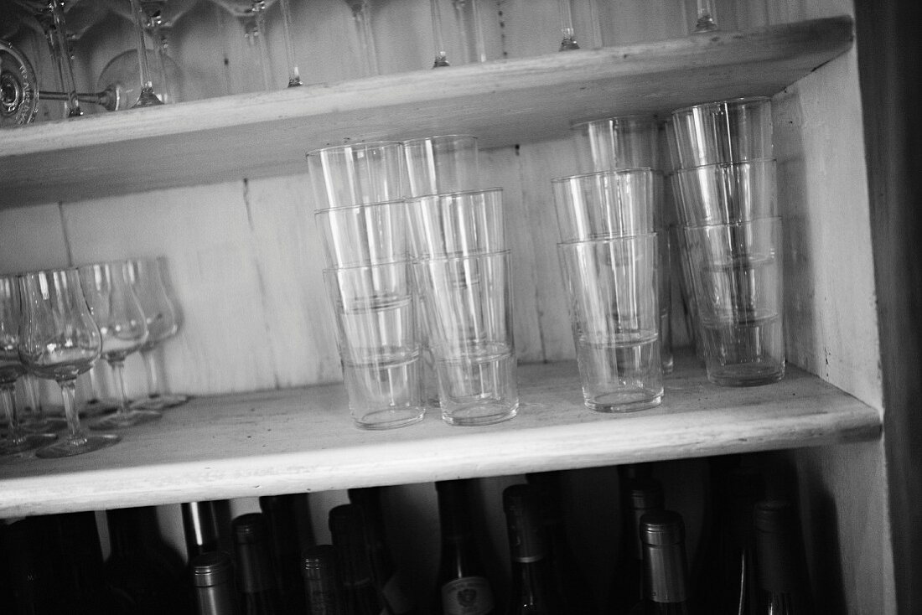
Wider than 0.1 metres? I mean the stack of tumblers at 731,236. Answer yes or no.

No

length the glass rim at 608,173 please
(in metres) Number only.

0.084

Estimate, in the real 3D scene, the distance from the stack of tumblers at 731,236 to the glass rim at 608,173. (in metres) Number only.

0.112

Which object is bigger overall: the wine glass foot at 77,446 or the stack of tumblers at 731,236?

stack of tumblers

